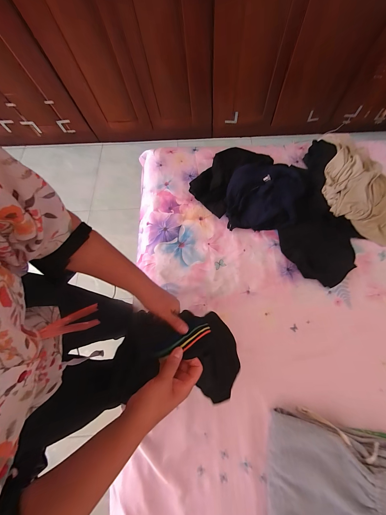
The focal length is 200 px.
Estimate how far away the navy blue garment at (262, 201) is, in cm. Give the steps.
Opposite edges: (226, 191), (307, 191)
Real span ≈ 30.6 cm
Apparent span = 307 - 226 = 81 px
Distance = focal length * real span / apparent span = 200 * 30.6 / 81 = 75.6 cm
